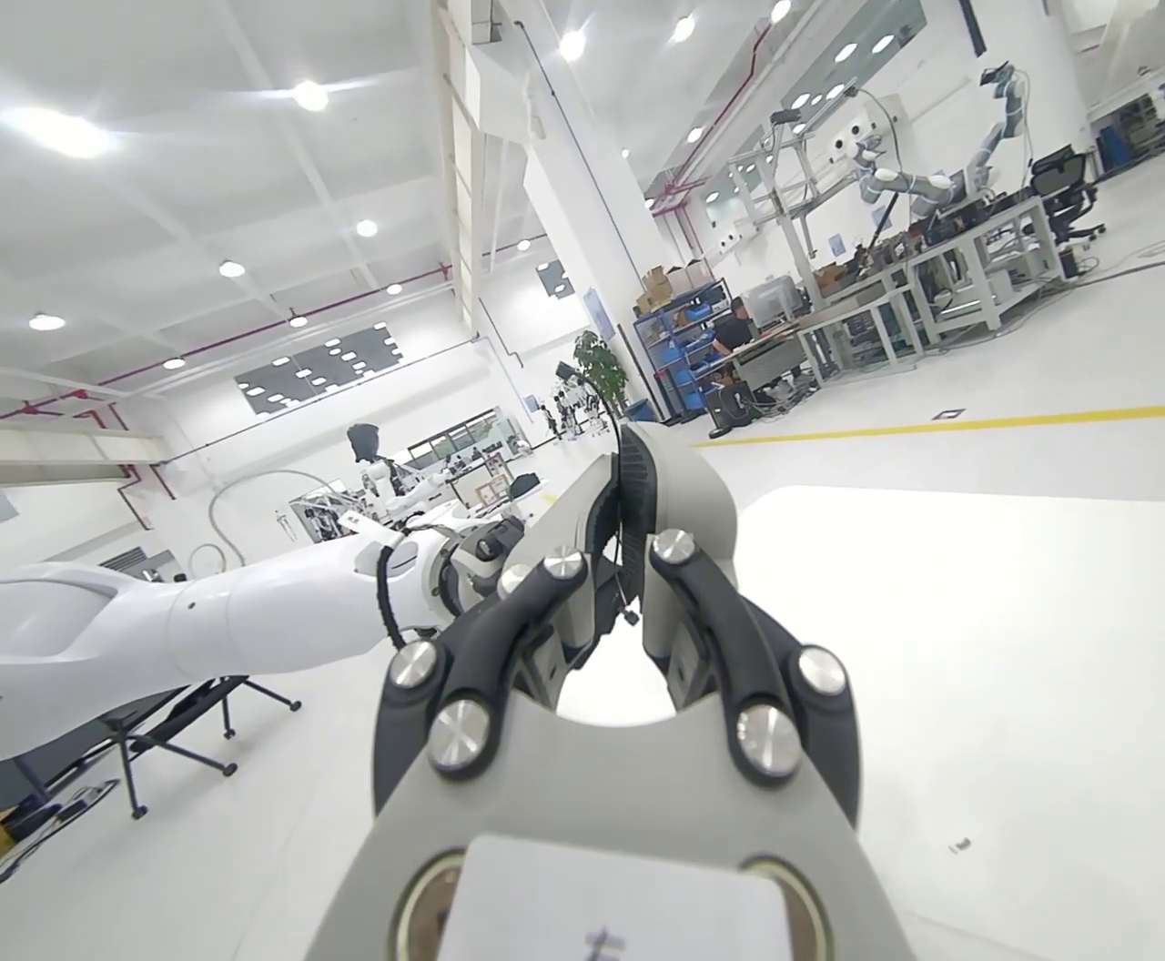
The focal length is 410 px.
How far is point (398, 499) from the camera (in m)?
2.599
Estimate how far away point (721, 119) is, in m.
5.881
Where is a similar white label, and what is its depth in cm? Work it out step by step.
Position in the image: (618, 902)
Endpoints: (453, 898), (784, 898)
Size in pixels = 784 − 453 = 331 px
Actual size ≈ 3.6 cm
Distance from the camera = focal length × actual size ÷ size in pixels = 410 × 3.6 ÷ 331 = 4.5 cm
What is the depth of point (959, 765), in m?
0.265
